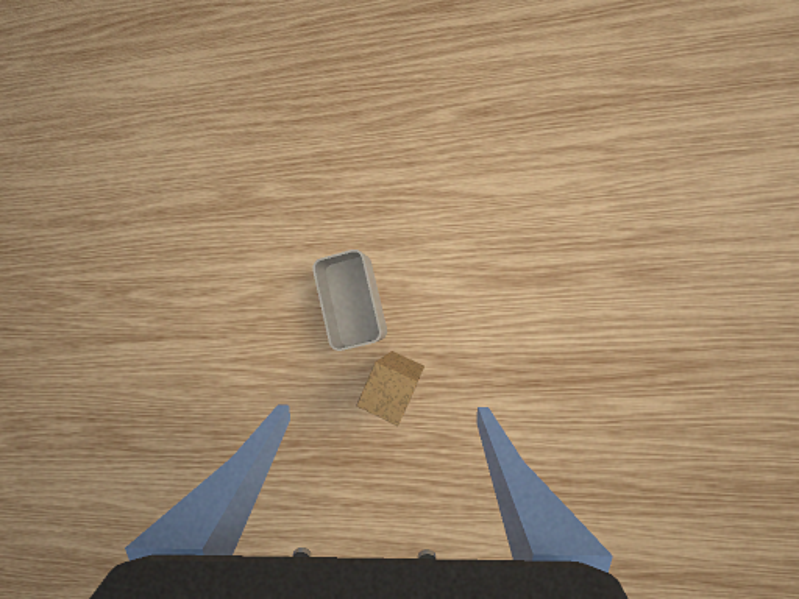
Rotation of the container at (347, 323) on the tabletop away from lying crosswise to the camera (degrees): 76°
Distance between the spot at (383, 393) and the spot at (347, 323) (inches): 4.0 inches
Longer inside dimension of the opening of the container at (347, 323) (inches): 3.2 inches
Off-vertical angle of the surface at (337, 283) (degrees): 89°
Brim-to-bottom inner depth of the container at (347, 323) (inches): 1.1 inches
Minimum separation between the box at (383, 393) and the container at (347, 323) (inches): 0.6 inches
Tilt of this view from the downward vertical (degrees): 9°
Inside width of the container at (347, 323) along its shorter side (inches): 1.8 inches
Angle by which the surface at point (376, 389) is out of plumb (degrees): 90°
